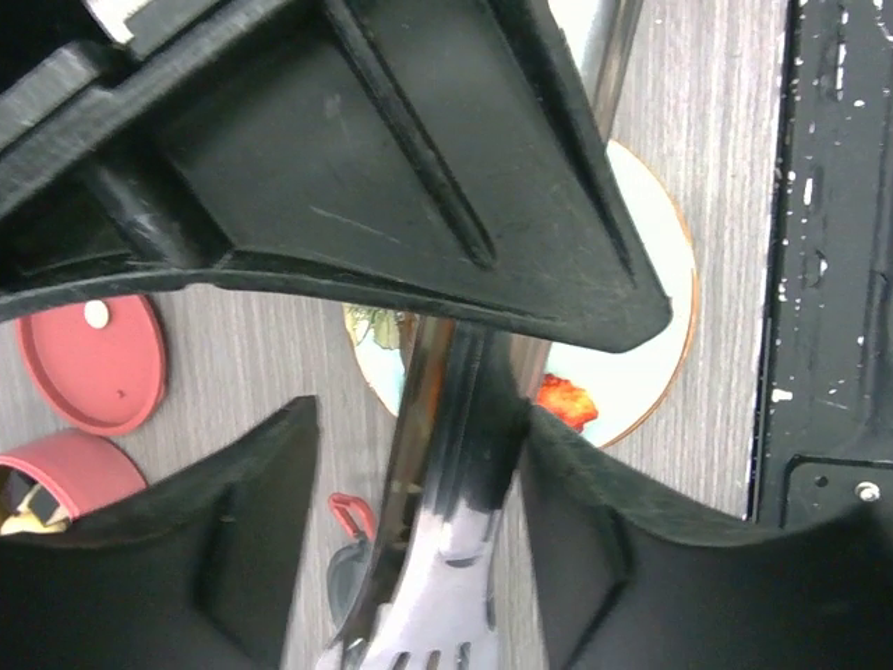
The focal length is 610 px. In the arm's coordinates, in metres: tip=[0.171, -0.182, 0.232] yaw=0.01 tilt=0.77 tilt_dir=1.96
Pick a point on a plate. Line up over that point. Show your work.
Plate: at (604, 390)
Spot straight below the gripper: (547, 311)
Offset right in the picture ≈ 0.035 m
Offset up in the picture ≈ -0.042 m
Picture right, in the arm's axes = (cos(yaw), sin(yaw)) = (cos(0.01), sin(0.01)) = (1.000, 0.010)
Picture up, in the arm's axes = (-sin(yaw), cos(yaw)) = (-0.010, 1.000)
Move = offset right × picture right + offset up × picture up = 0.035 × (1.000, 0.010) + (-0.042) × (-0.010, 1.000) = (0.035, -0.042) m
Goal = tip + move = (0.171, -0.182) + (0.035, -0.042) = (0.206, -0.224) m
Distance to move = √(0.035² + (-0.042)²) = 0.055 m
Already lined up (within 0.02 m)? 0.055 ≥ 0.02, so no
